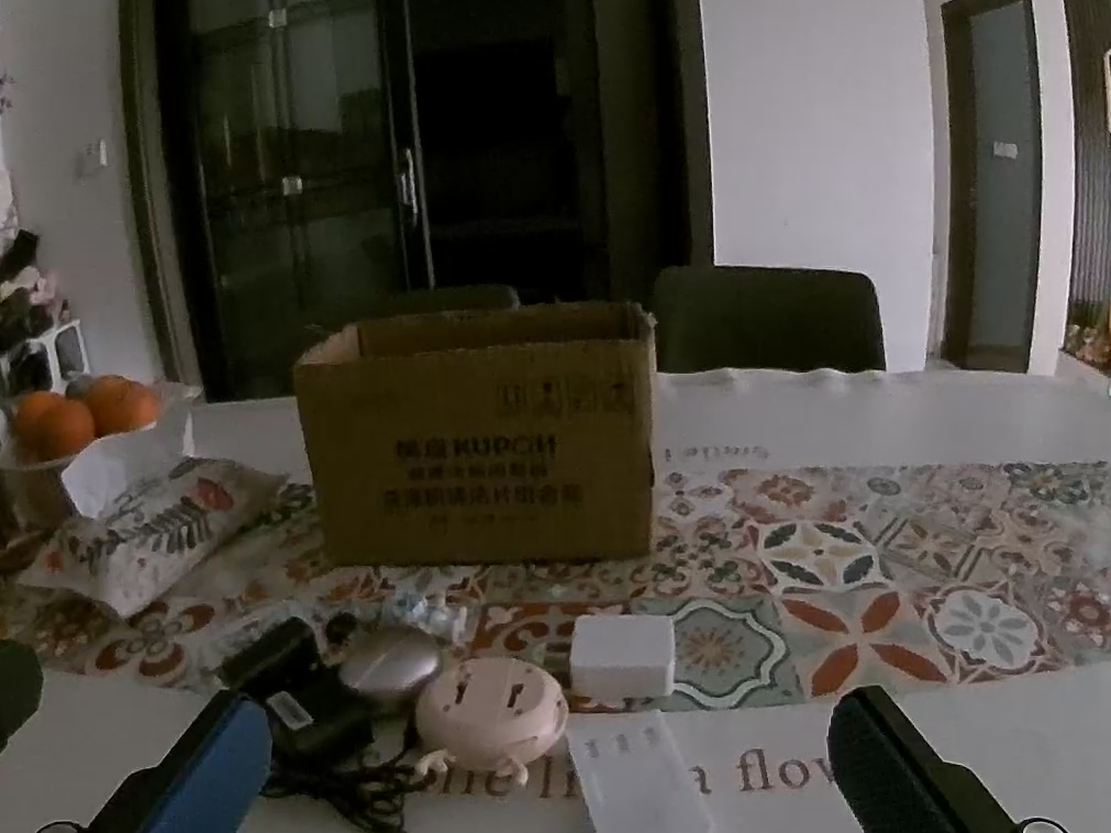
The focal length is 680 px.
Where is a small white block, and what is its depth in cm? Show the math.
Pixel: (625, 654)
Edge pixels: (569, 658), (675, 658)
Apparent size = 675 - 569 = 106 px
Real size ~ 5.4 cm
Distance = focal length * real size / apparent size = 680 * 5.4 / 106 = 34.6 cm
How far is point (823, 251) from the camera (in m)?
1.501
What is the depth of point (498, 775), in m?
0.271
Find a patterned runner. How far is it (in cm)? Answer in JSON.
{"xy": [922, 557], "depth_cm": 42.8}
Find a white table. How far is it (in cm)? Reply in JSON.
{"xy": [1086, 733], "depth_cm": 26.1}
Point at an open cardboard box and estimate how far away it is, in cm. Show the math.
Pixel: (482, 445)
Edge pixels: (302, 436), (654, 430)
Apparent size = sqrt((654 - 302)**2 + (436 - 430)**2) = 352 px
Real size ~ 22.5 cm
Distance = focal length * real size / apparent size = 680 * 22.5 / 352 = 43.5 cm
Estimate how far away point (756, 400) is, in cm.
73.1
